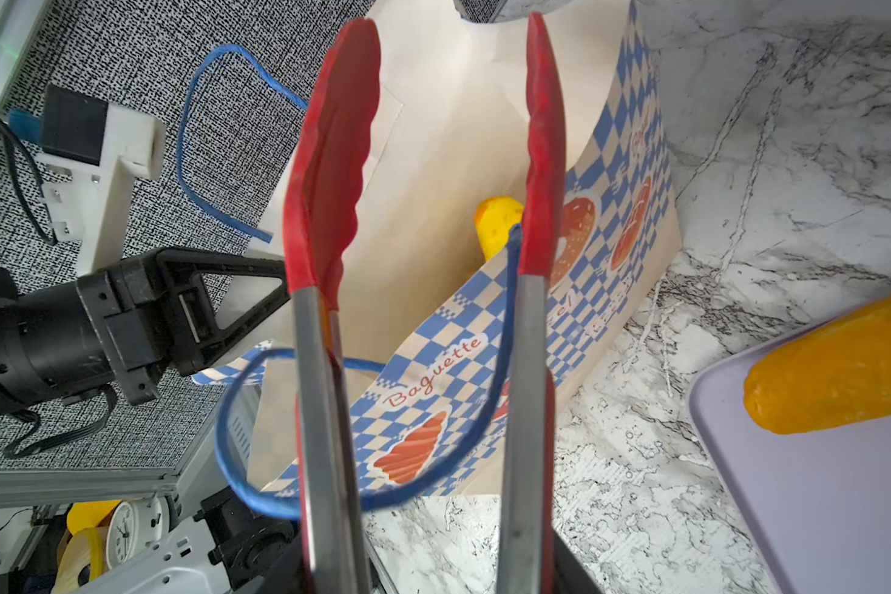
(1) If I flick the long orange loaf sideways toward whichever left-or-right border of the image is farthest, does it go left or right?
Solution: left
(2) In the unaltered camera image, is the long orange loaf to the left or right of the gripper?
Solution: right
